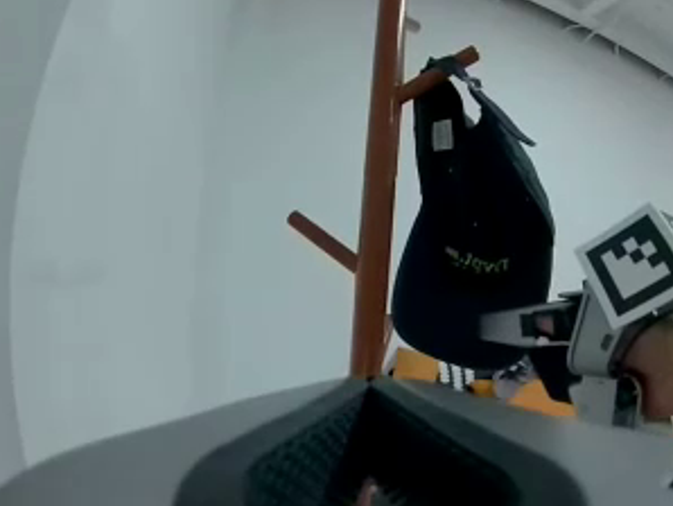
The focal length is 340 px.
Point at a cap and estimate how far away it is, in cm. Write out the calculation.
Position in the image: (468, 238)
Endpoints: (419, 210), (552, 214)
Size in pixels = √((552 − 419)² + (214 − 210)²) = 133 px
True size ≈ 12.2 cm
Distance from the camera = focal length × true size ÷ size in pixels = 340 × 12.2 ÷ 133 = 31.2 cm
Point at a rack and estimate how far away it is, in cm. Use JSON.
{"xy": [378, 136], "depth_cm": 30.3}
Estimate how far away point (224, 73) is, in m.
1.282
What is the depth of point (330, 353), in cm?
133.7
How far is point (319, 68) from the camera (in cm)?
139.7
